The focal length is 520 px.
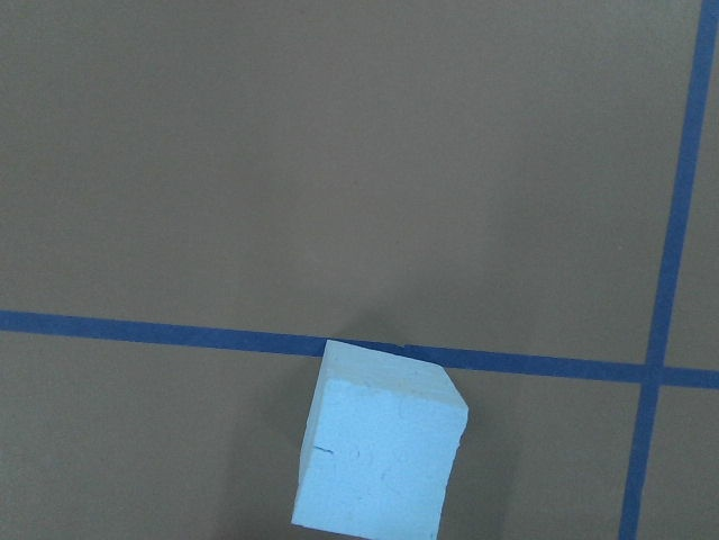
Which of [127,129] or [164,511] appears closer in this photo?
[127,129]

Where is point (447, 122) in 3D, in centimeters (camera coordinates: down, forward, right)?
(-7.2, 25.0, 4.2)

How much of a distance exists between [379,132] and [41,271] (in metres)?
0.173

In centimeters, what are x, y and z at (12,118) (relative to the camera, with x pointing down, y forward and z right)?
(-7.0, 23.8, -15.9)

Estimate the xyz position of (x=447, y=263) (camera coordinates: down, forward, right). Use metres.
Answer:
(-0.004, 0.257, 0.043)

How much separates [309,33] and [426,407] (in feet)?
0.573

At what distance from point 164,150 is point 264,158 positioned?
46mm

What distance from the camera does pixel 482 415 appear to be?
26.6cm

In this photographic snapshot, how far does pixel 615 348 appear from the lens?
0.267 m

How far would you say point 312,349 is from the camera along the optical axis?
0.845 feet

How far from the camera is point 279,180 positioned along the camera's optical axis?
24.8 centimetres

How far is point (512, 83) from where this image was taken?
24.9 cm

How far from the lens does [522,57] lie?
0.249m

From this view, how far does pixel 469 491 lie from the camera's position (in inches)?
10.64

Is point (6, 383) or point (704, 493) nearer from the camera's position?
point (6, 383)

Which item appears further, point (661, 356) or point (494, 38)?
point (661, 356)

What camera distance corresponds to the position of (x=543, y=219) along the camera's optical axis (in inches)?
10.14

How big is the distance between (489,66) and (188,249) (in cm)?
16.8

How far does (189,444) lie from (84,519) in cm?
6.5

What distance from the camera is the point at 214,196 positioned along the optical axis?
247 millimetres

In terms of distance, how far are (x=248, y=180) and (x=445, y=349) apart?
0.416 feet
